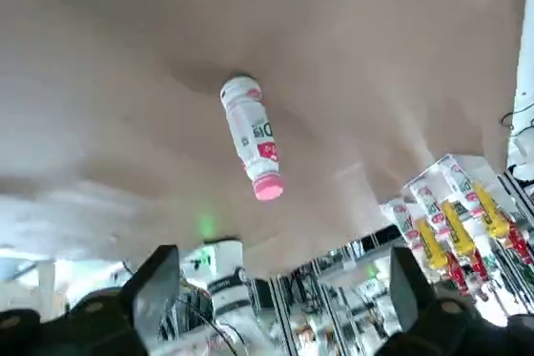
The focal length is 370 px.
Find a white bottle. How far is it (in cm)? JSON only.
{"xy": [240, 93], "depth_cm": 57.5}
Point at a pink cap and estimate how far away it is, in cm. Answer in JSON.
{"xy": [268, 186], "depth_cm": 50.9}
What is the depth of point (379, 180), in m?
1.179
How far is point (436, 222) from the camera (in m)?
1.214
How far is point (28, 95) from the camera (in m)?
0.499
